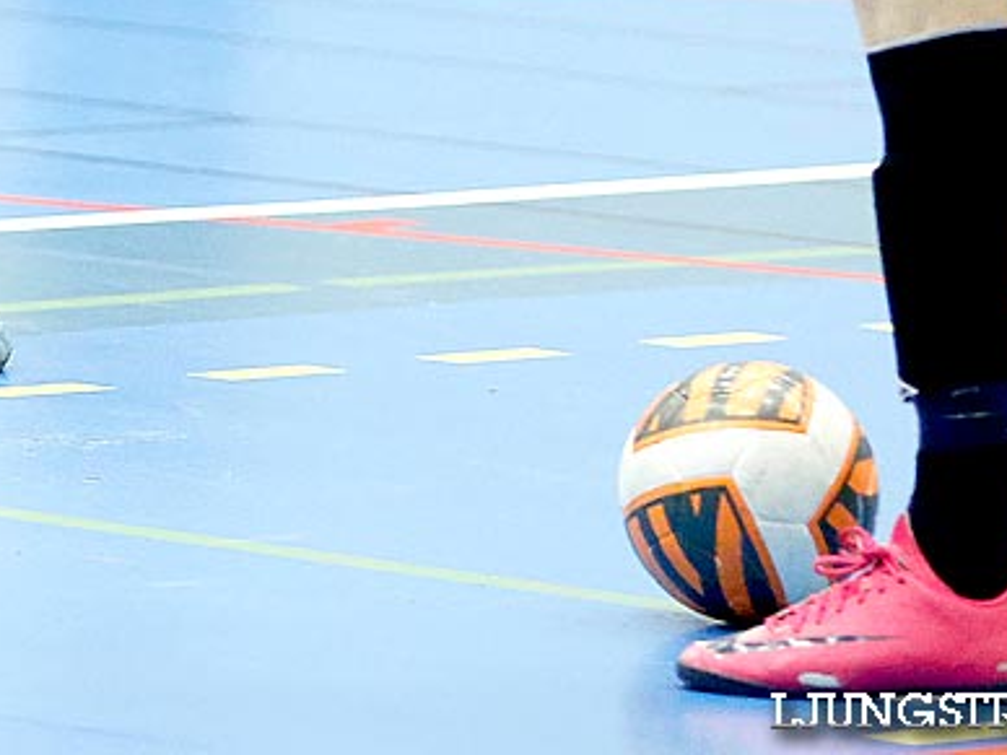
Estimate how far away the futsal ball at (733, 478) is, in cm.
927.3
